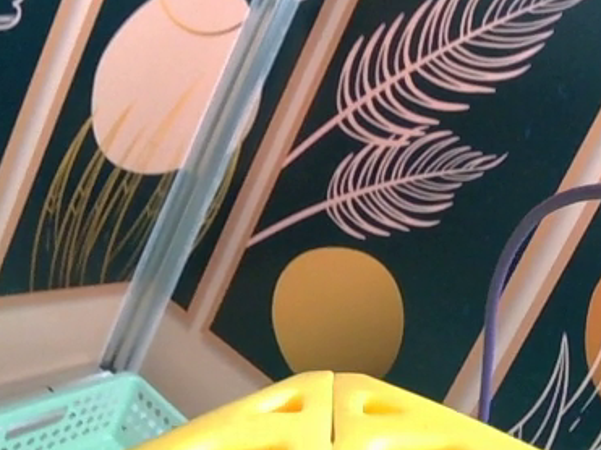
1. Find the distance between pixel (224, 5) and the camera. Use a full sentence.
Pixel (224, 5) lies at roughly 0.752 m from the camera.
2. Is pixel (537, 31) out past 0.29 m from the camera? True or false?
true
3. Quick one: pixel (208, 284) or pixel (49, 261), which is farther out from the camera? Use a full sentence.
Between pixel (49, 261) and pixel (208, 284), the object deeper in the scene is pixel (208, 284).
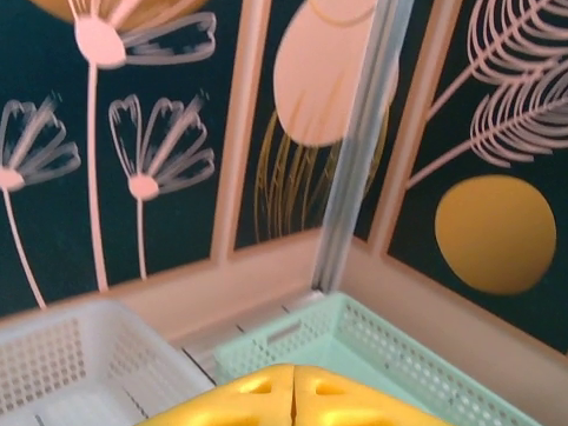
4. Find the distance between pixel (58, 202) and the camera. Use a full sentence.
Pixel (58, 202) lies at roughly 0.495 m from the camera.
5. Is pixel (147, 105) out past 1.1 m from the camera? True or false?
false
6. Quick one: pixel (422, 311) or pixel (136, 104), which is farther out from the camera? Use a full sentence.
Between pixel (136, 104) and pixel (422, 311), the object deeper in the scene is pixel (422, 311).
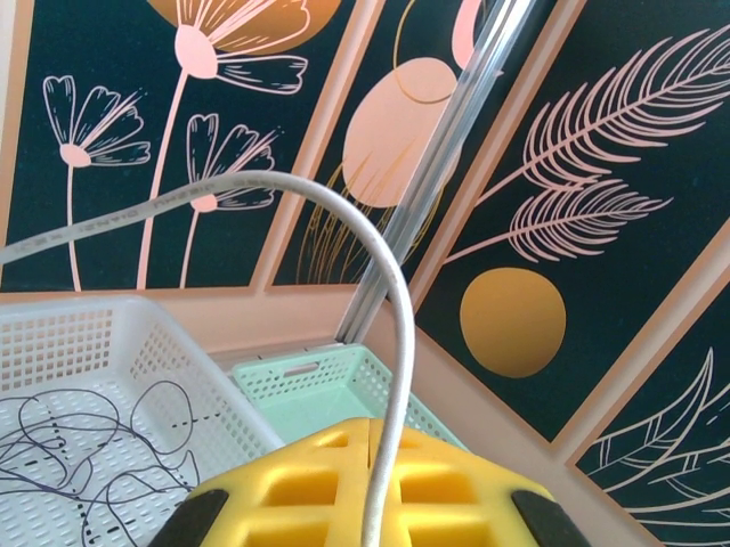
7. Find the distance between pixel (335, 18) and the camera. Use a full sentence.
Pixel (335, 18) lies at roughly 0.540 m from the camera.
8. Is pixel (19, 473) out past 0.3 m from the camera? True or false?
true
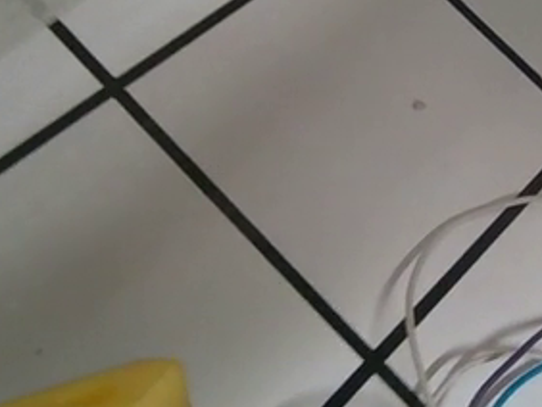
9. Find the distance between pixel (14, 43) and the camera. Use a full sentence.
Pixel (14, 43) lies at roughly 0.208 m from the camera.
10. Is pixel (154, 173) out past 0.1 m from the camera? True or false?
true
